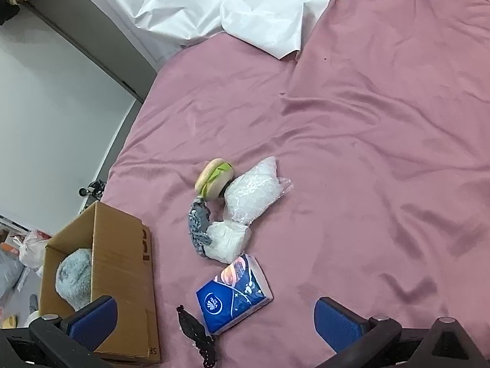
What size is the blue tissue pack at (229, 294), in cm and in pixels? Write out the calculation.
Actual size ≈ 7.2 cm
Opposite edges: (202, 313), (263, 273)
Size in pixels = √((263 - 202)² + (313 - 273)²) = 73 px
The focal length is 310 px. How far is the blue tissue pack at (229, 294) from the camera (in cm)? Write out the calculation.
Depth = focal length · actual size / size in pixels = 310 · 7.2 / 73 = 30.6 cm
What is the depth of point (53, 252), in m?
0.439
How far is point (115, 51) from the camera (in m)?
1.335
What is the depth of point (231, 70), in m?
0.481
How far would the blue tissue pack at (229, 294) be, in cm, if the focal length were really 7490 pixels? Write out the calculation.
Depth = focal length · actual size / size in pixels = 7490 · 7.2 / 73 = 738.7 cm
